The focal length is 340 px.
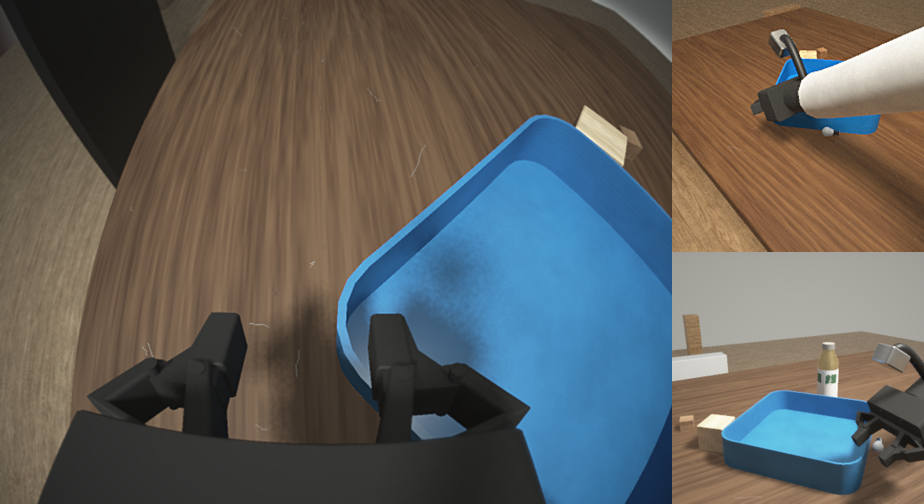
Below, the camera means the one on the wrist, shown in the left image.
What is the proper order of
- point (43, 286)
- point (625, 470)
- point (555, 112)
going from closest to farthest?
point (625, 470) < point (555, 112) < point (43, 286)

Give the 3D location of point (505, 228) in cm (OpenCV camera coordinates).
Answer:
(11.6, -1.6, 20.8)

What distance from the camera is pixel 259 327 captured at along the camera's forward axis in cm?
18.0

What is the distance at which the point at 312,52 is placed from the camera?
0.313m

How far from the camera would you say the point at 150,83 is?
1197 millimetres

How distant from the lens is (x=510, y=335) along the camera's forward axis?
0.174m

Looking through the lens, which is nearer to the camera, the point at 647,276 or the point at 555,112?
the point at 647,276

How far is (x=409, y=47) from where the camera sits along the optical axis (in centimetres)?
32.3

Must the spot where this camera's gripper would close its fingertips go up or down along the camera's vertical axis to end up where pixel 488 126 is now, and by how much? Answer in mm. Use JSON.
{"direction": "up", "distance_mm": 137}

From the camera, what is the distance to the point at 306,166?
234 millimetres

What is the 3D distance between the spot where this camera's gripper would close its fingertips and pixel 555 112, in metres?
0.344

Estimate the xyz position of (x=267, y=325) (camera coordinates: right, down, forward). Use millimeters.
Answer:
(-38, 41, 181)

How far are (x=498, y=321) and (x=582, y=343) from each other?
65mm

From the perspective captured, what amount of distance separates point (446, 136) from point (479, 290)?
133 millimetres

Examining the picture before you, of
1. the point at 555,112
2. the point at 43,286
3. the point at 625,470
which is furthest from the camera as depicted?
the point at 43,286

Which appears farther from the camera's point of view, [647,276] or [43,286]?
[43,286]

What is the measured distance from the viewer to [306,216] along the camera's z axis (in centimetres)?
21.4

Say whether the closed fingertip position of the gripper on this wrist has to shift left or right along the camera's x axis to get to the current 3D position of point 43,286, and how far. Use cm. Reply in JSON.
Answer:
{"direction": "left", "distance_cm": 106.9}

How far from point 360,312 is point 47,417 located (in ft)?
3.855

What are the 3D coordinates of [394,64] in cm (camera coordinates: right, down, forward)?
(6.0, -19.2, 30.3)

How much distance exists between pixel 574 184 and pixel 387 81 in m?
0.191

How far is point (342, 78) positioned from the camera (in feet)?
0.944

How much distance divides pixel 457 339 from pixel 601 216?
0.174 m

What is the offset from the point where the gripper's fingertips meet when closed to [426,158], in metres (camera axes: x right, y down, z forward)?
(0.078, -0.097, 0.132)

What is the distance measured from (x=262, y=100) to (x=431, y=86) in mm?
159

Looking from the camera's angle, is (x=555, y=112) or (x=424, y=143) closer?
(x=424, y=143)

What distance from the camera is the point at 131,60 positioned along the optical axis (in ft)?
3.328
